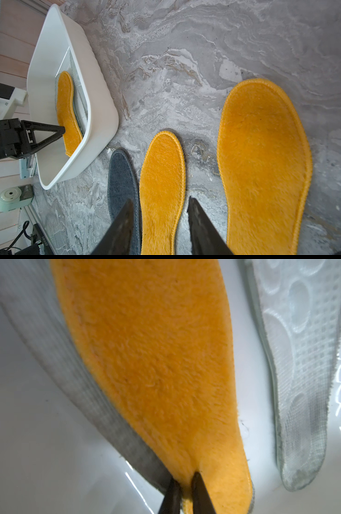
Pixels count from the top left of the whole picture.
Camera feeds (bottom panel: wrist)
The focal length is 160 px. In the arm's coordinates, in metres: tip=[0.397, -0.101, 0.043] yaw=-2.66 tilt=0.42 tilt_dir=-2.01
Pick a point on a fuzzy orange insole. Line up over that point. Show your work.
Fuzzy orange insole: at (153, 358)
Going straight down, the gripper lands at: (188, 480)
Gap right in the picture ≈ -0.017 m
Gap up in the picture ≈ 0.069 m
Picture right, in the arm's axes = (cos(yaw), sin(yaw)) = (cos(-2.66), sin(-2.66)) = (-0.886, -0.463)
Picture up, in the arm's axes = (-sin(yaw), cos(yaw)) = (0.463, -0.886)
Move = gap right × picture right + gap up × picture up = -0.017 × (-0.886, -0.463) + 0.069 × (0.463, -0.886) = (0.047, -0.053) m
Goal = tip + move = (0.397, -0.101) + (0.047, -0.053) = (0.444, -0.154) m
Distance to move = √(0.047² + (-0.053)²) = 0.071 m
Lined up before moving (within 0.02 m)? 0.071 ≥ 0.02, so no
